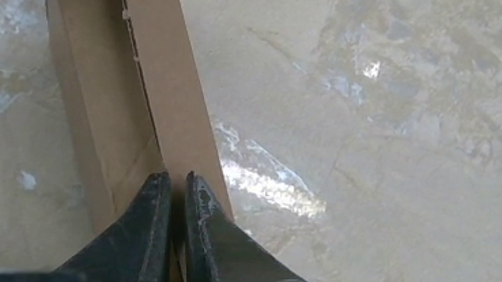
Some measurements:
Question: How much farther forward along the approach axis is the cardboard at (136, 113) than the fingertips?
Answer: Approx. 24 mm.

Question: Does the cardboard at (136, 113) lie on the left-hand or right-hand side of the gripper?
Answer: Confirmed: left.

